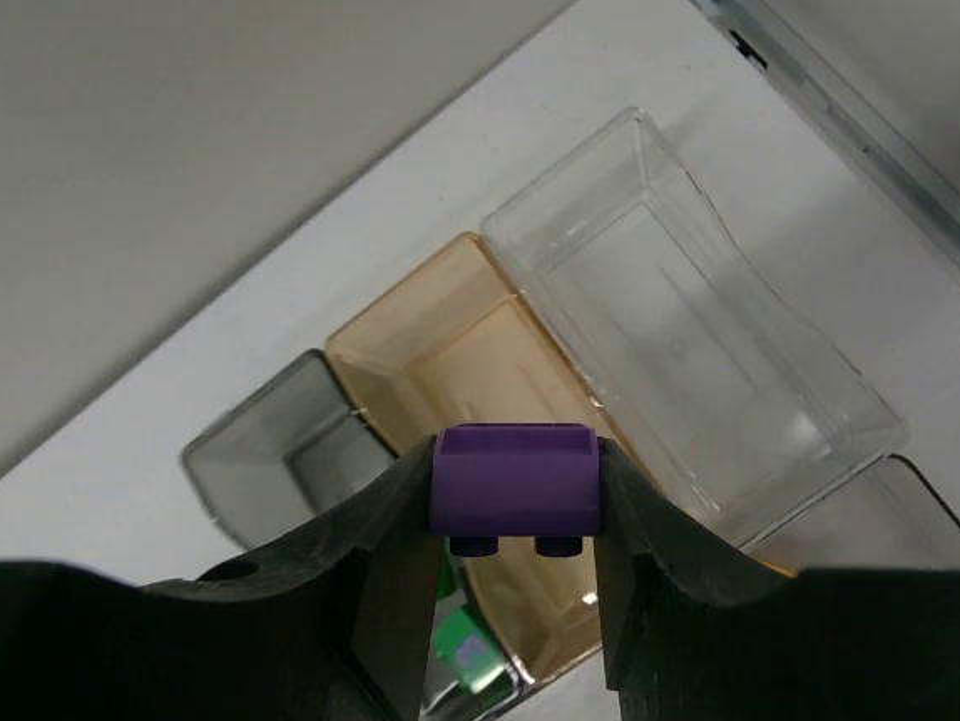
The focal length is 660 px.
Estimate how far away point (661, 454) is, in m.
0.298
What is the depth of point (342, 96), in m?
0.302
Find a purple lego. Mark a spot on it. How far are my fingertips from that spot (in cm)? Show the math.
Where the fingertips would meet: pixel (519, 454), depth ≈ 14.9 cm
Purple lego: pixel (514, 482), depth ≈ 12.0 cm
Ahead = object depth − fingertip depth = 12.0 − 14.9 = -2.9 cm
Right of the fingertips ≈ 0.0 cm
Down from the fingertips ≈ 0.1 cm
Total distance = √(ahead² + right² + down²) = √((-2.9)² + 0.0² + 0.1²) = 2.9 cm
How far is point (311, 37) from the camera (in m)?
0.264
